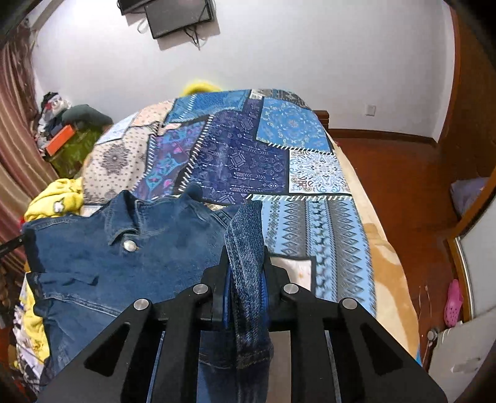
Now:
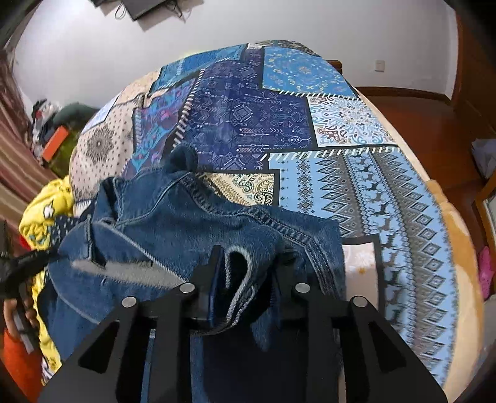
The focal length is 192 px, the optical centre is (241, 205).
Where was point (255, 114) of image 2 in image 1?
[247, 162]
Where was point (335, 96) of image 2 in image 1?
[312, 151]
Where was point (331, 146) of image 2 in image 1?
[298, 193]
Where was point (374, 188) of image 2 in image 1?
[320, 226]
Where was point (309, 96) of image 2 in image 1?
[291, 149]
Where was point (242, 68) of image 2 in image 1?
[243, 120]
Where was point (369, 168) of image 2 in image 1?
[321, 211]
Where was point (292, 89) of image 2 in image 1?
[279, 142]
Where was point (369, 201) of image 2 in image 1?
[314, 235]
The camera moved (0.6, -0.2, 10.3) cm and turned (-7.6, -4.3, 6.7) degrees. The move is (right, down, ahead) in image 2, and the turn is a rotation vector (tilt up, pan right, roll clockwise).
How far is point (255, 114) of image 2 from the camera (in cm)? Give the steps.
In image 1: (247, 162)
Lens distortion: too large to triangulate
Depth ~ 28.4 cm
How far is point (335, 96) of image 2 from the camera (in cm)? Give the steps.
In image 1: (312, 151)
Lens distortion: too large to triangulate
Depth ~ 28.5 cm
